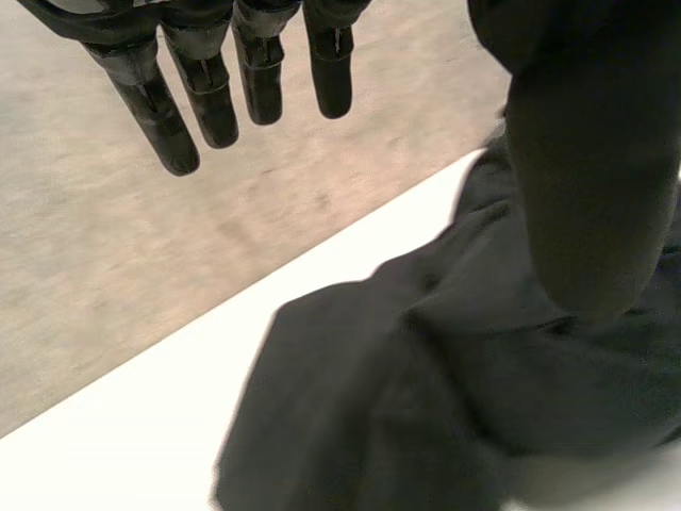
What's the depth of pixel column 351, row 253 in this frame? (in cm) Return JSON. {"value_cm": 67.2}
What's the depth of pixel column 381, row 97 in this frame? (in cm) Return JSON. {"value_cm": 85.2}
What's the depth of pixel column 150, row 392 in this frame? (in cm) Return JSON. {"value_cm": 52.1}
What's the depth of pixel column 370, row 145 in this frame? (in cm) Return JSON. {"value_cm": 85.0}
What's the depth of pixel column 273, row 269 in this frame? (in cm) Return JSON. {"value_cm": 77.9}
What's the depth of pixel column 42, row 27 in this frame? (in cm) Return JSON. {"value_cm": 57.7}
